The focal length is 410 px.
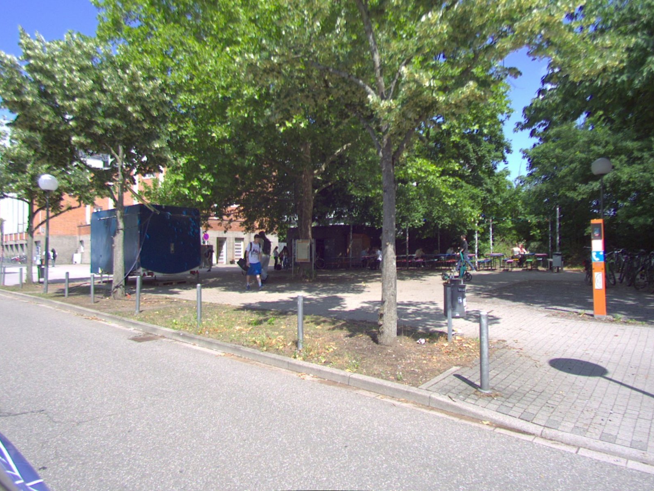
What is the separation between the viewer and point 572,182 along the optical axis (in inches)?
937

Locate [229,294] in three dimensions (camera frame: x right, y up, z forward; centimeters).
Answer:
(-290, -141, 1209)

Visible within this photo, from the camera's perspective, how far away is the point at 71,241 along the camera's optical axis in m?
44.2

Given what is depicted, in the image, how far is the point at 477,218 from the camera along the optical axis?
19.6 meters

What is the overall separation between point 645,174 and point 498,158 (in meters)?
8.43

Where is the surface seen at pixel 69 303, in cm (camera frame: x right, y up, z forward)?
(-709, -155, 1118)

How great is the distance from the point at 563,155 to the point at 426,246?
1017cm

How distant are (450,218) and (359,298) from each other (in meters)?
13.7

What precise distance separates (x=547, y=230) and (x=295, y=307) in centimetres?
2180

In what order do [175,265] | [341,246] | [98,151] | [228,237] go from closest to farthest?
[98,151] → [175,265] → [341,246] → [228,237]

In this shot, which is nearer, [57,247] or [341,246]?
[341,246]

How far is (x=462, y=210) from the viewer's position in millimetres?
19078

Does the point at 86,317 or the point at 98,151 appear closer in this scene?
the point at 86,317

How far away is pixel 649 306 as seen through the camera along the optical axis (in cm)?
848

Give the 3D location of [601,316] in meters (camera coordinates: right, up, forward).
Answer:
(4.94, -1.25, 7.37)

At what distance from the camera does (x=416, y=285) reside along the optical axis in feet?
44.1

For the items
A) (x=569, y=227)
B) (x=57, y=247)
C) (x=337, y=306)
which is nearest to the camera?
(x=337, y=306)

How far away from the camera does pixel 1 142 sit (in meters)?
17.5

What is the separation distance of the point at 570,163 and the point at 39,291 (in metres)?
28.5

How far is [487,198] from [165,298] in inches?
811

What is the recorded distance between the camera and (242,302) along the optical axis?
10.3m

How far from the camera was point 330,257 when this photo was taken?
3021 cm

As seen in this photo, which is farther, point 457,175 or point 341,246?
point 341,246
